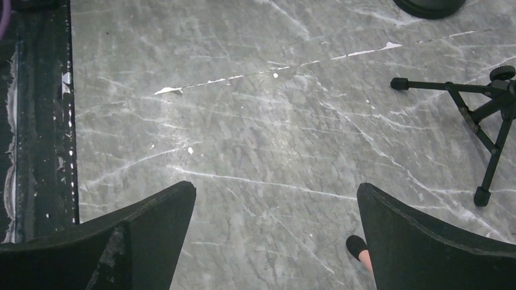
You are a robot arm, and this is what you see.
How far is the tripod located at (509, 92) from where the picture was taken? Answer in a sentence. Answer: The camera is 27.5 cm from the tripod located at (509, 92).
Estimate the left/right move needed to align the gripper with the tripod located at (509, 92). Tell me briefly. Answer: Best guess: 22.3 cm right.
